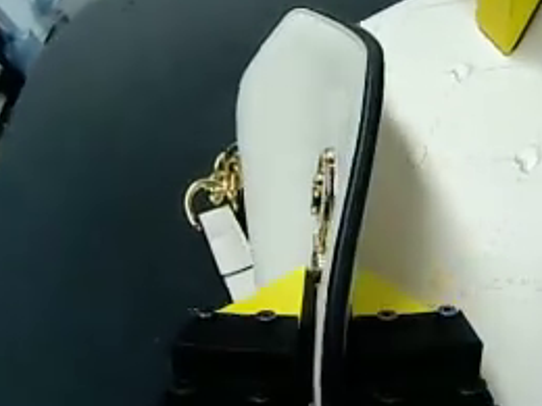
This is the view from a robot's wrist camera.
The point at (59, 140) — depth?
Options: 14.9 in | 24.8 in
14.9 in
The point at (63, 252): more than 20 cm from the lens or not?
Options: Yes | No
Yes
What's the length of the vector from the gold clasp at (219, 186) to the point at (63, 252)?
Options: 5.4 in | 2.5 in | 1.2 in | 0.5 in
5.4 in
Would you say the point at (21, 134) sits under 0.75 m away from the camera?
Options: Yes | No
Yes
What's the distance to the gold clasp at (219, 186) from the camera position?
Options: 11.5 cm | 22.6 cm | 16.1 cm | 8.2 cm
22.6 cm
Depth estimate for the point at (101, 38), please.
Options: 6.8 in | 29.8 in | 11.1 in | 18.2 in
18.2 in
